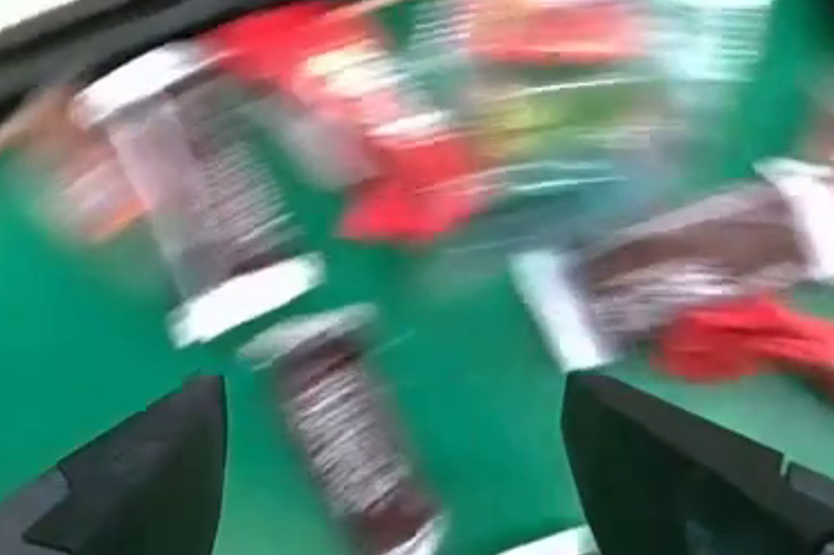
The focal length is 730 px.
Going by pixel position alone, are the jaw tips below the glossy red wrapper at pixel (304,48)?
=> Yes
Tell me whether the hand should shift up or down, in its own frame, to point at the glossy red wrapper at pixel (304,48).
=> Up
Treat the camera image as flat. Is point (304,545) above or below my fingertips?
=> Below
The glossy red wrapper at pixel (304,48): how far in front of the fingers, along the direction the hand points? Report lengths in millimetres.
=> 97 mm
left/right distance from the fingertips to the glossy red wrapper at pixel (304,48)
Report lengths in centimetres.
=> Left 2.0 cm
